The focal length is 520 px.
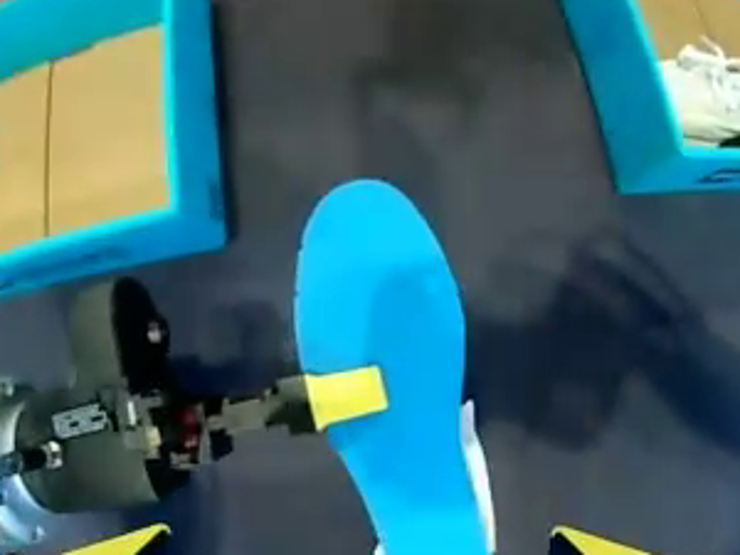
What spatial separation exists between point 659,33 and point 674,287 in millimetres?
320

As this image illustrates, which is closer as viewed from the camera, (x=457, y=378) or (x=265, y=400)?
(x=265, y=400)

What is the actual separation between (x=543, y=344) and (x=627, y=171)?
198 mm

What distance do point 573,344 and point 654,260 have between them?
135 mm

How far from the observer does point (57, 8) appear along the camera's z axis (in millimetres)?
440

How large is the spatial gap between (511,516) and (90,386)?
43.0cm

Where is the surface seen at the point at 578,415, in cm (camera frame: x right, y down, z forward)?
(21.4, 13.6, 48.7)

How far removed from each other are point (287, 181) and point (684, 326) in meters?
0.45

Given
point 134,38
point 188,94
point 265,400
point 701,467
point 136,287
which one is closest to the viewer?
point 265,400

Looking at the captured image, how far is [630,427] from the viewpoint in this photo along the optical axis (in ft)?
1.59

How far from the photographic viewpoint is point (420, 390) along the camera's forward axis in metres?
0.26

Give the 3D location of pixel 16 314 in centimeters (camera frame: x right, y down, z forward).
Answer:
(-41.5, 3.0, 50.8)

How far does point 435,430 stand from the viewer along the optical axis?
254 millimetres

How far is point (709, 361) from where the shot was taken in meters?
0.49

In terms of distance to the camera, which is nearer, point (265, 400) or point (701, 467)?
point (265, 400)

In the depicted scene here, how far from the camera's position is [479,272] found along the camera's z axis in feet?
1.65

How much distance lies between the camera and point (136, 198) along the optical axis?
1.683 feet

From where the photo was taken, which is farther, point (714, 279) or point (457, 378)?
point (714, 279)

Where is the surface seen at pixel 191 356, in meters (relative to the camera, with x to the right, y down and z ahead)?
(-0.181, 0.077, 0.500)

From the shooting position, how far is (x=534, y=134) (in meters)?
0.52

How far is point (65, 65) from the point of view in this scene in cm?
53.1

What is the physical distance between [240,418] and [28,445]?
11.2cm

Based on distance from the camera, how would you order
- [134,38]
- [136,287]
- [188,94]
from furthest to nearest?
[134,38]
[188,94]
[136,287]
